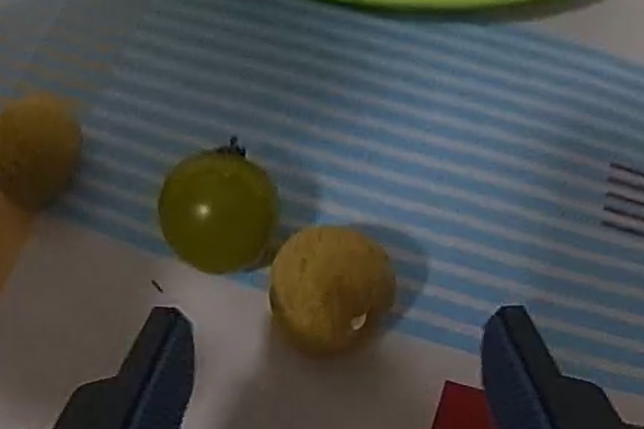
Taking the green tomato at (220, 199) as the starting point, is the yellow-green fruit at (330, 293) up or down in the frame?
down
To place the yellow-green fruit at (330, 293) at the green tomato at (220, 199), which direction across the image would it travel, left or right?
left
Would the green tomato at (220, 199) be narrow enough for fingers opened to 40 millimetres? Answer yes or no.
Yes.
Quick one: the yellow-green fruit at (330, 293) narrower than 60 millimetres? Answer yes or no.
Yes.
